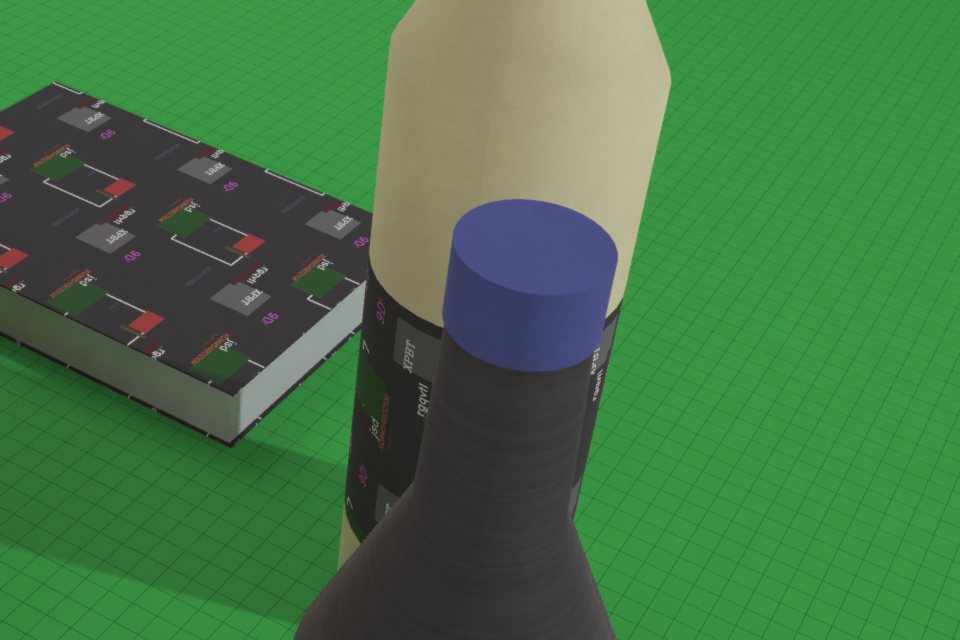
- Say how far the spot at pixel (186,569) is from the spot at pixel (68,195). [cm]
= 22.6
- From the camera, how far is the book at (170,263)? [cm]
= 71.8
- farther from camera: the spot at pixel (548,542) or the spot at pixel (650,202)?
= spot at pixel (650,202)
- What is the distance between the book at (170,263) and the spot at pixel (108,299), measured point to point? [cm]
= 3.9
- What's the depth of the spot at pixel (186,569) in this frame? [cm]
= 61.1
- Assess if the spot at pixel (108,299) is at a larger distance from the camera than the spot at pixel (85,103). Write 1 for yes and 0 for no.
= 0
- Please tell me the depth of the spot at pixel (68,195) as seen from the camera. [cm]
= 75.1
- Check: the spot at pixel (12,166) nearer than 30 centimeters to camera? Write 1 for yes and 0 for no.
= 0
